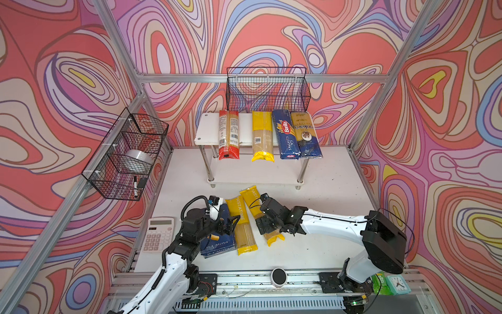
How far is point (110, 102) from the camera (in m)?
0.758
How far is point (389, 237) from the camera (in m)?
0.477
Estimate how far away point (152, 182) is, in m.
1.069
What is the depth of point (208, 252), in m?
0.766
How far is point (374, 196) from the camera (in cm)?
106.9
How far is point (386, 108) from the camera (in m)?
0.988
